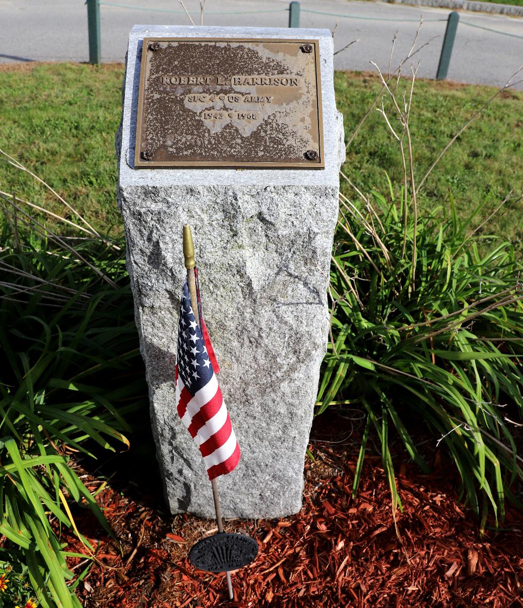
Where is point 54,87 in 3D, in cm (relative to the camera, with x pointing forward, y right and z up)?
(684, -240, 252)

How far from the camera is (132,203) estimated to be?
1.89m

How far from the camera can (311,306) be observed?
2.07 metres

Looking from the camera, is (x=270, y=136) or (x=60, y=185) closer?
(x=270, y=136)

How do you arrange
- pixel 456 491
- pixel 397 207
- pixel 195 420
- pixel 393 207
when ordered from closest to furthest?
1. pixel 195 420
2. pixel 456 491
3. pixel 393 207
4. pixel 397 207

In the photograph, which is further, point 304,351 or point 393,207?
point 393,207

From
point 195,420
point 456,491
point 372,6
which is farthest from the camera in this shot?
point 372,6

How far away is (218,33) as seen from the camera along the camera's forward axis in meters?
2.12

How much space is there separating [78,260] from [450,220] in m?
2.45

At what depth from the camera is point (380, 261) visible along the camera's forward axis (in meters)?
3.14

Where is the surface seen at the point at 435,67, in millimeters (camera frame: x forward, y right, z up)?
(8570, 2538, 3447)

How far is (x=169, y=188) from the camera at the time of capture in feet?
6.15

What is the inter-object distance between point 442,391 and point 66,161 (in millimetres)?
4043

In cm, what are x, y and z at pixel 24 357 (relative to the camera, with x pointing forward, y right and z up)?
(261, -105, -24)

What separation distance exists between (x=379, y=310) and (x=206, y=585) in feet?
5.01

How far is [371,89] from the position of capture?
705cm

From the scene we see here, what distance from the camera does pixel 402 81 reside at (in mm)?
7477

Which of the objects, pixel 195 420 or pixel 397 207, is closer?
pixel 195 420

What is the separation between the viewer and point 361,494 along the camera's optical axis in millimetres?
2715

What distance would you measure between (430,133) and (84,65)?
4.56 metres

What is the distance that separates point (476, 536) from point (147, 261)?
1.86 m

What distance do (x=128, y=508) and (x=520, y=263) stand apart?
255cm

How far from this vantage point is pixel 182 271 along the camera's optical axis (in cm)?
200
